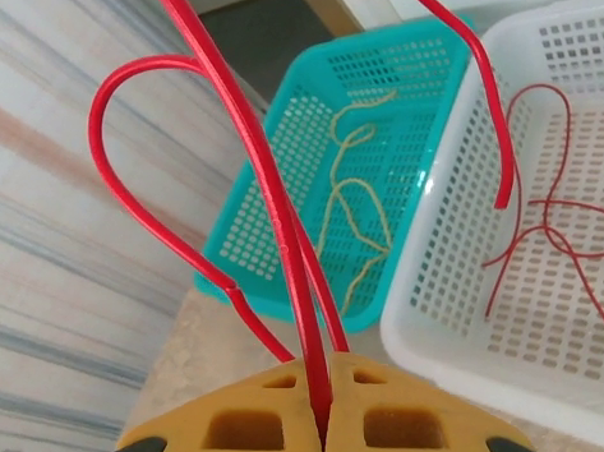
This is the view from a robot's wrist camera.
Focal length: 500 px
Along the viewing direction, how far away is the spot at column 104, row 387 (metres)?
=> 0.752 metres
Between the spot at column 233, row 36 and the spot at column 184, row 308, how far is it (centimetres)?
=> 264.7 centimetres
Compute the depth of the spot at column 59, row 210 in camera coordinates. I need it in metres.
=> 0.685 metres
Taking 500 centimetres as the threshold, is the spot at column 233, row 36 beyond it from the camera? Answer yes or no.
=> No
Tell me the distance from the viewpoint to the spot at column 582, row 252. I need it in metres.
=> 0.424 metres
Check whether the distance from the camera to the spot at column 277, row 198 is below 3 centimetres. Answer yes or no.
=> No
